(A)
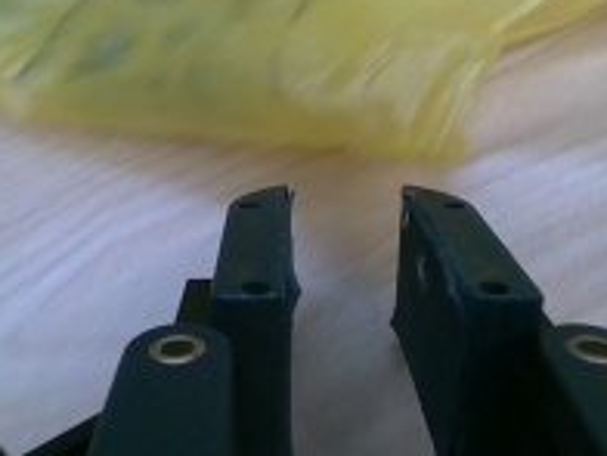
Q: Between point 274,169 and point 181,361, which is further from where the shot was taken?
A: Point 274,169
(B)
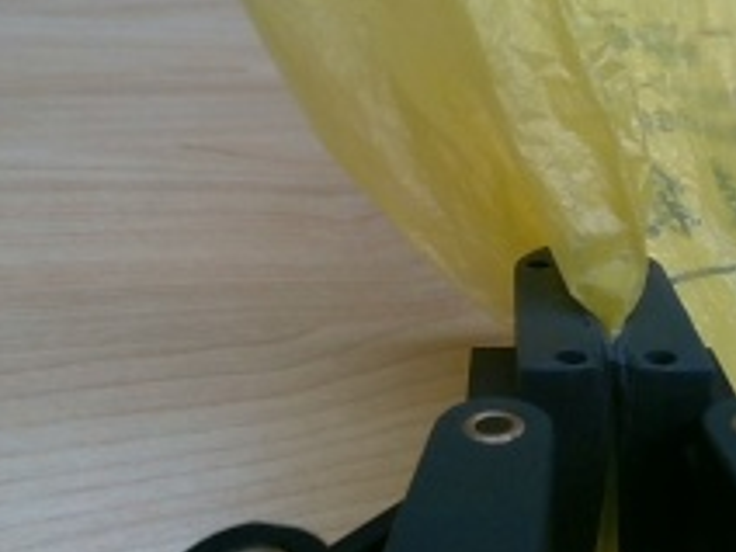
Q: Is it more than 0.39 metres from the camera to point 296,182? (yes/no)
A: No
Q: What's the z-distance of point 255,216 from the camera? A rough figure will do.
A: 0.25 metres
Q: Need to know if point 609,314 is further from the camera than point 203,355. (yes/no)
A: No
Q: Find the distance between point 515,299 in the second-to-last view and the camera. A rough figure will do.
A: 0.07 metres
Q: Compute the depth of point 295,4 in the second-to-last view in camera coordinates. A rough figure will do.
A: 0.14 metres
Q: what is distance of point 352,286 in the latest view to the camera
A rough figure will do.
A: 0.23 metres
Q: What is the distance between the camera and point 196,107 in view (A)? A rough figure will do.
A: 0.13 metres
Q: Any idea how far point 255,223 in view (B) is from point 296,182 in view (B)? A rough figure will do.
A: 0.03 metres
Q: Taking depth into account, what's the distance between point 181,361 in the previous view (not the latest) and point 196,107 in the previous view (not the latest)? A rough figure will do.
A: 0.07 metres
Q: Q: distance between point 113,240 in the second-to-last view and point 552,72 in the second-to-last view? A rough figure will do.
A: 0.09 metres
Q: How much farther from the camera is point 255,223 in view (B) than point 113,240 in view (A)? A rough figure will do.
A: 0.12 metres
